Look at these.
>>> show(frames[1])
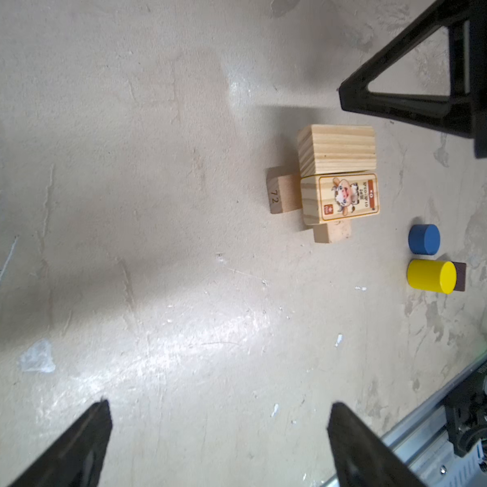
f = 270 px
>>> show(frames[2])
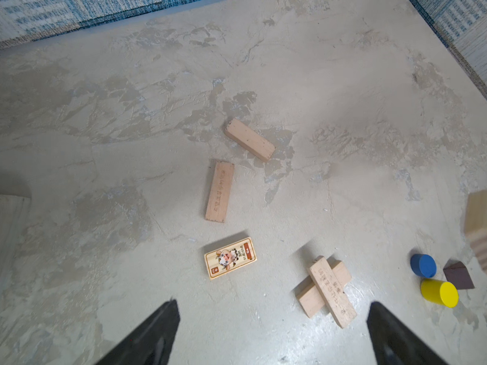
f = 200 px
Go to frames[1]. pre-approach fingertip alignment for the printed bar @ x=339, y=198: 8.1 cm right and 2.7 cm up
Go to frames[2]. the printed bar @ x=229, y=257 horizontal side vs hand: Left
